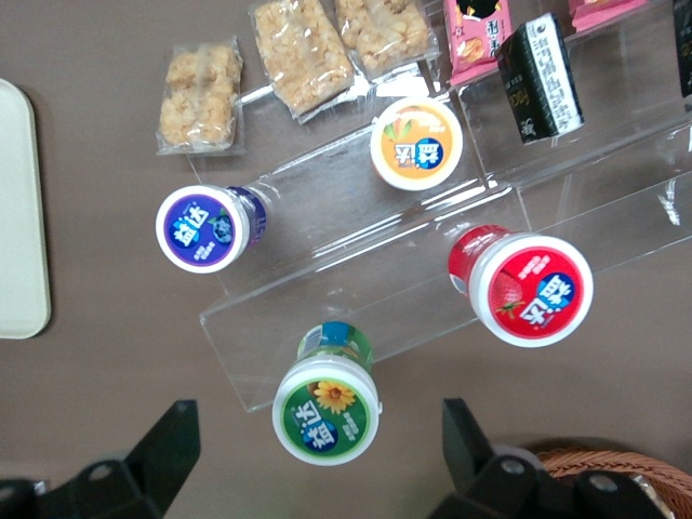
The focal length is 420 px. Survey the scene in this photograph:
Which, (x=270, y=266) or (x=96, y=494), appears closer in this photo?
(x=96, y=494)

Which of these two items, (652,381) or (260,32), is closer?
(260,32)

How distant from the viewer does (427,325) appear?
0.951ft

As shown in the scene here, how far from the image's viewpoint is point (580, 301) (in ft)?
0.647

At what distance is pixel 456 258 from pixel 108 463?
0.212m

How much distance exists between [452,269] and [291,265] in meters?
0.208

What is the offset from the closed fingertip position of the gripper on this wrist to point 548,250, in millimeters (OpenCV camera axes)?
(102, -58, 38)

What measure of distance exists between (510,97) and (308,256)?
0.236 m

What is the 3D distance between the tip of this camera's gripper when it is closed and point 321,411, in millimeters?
59

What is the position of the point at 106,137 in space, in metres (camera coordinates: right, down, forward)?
(-0.249, -0.125, 0.420)

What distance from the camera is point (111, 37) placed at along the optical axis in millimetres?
404

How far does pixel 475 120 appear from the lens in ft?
1.322

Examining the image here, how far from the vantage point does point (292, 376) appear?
209mm

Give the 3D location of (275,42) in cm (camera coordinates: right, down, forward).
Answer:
(-6.9, -19.8, 37.6)

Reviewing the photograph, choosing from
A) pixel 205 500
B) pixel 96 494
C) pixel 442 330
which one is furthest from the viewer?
pixel 205 500

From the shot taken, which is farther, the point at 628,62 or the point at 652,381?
the point at 652,381

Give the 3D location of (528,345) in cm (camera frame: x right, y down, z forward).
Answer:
(8.6, 4.2, 20.2)

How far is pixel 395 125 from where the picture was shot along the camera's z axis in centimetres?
24.6

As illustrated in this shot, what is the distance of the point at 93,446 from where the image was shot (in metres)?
0.475

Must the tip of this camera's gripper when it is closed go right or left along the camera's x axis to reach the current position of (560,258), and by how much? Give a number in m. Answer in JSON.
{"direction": "right", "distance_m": 0.108}

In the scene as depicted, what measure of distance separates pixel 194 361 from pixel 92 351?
0.115 metres

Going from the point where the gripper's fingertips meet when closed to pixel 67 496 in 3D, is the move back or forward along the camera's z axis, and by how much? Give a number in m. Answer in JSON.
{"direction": "back", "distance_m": 0.065}

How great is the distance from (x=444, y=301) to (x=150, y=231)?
1.039 feet

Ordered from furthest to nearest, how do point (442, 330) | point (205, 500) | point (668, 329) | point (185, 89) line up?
point (205, 500) > point (668, 329) > point (185, 89) > point (442, 330)

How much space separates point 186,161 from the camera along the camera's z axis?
422 millimetres

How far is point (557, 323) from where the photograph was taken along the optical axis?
0.655 feet

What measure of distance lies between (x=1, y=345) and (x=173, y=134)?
0.324 m
